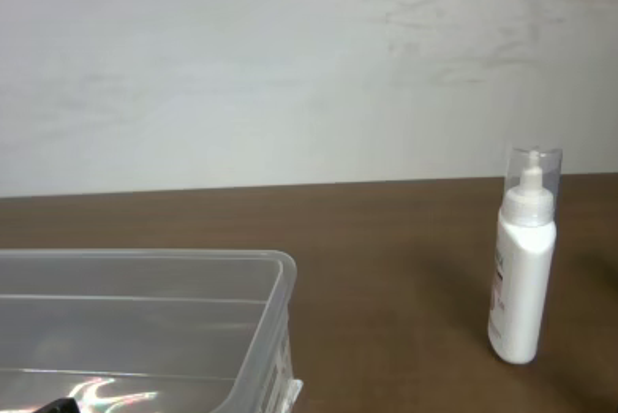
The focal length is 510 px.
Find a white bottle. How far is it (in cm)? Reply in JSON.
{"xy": [527, 227], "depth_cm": 29.3}
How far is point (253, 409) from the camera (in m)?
0.22
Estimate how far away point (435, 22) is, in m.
0.56
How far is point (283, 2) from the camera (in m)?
0.56
